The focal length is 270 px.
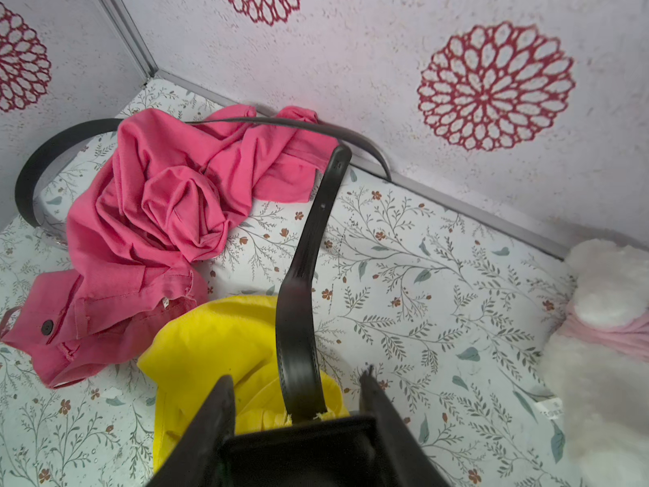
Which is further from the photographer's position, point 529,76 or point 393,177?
point 393,177

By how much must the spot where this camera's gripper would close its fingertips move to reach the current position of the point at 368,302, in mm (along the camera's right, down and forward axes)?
(77, 38, 350)

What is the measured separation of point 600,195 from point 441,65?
283mm

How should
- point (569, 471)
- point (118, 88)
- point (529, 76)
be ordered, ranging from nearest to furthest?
point (529, 76) → point (569, 471) → point (118, 88)

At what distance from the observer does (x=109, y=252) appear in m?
0.408

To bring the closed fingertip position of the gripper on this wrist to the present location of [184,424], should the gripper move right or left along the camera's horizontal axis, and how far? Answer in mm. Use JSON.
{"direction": "left", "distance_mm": 176}

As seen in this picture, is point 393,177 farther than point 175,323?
Yes

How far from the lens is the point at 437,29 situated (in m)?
0.341

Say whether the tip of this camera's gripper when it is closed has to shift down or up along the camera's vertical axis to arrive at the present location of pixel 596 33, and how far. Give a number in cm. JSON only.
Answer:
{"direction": "up", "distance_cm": 24.0}

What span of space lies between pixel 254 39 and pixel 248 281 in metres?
0.398

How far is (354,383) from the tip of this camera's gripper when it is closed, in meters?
0.342

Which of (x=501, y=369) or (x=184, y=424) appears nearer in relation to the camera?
(x=184, y=424)

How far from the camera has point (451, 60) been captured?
0.363 meters

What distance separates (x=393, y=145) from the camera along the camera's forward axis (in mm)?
519

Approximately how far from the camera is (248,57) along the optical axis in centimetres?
50.4

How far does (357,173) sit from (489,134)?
0.692ft

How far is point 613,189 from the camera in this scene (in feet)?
1.331

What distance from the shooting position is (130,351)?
37.9cm

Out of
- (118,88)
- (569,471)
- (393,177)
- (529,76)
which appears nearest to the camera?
(529,76)

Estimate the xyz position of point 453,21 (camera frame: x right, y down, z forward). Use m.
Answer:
(0.148, -0.241, 0.328)

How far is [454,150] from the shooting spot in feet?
1.538

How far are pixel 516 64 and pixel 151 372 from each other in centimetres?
57.1

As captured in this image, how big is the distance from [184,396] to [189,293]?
128 millimetres

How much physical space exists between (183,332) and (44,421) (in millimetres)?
264

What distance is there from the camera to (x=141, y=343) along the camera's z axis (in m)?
0.384

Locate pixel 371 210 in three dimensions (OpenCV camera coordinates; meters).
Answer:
(0.083, -0.056, 0.504)

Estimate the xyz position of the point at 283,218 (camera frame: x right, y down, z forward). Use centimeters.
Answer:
(-7.7, -4.3, 49.8)
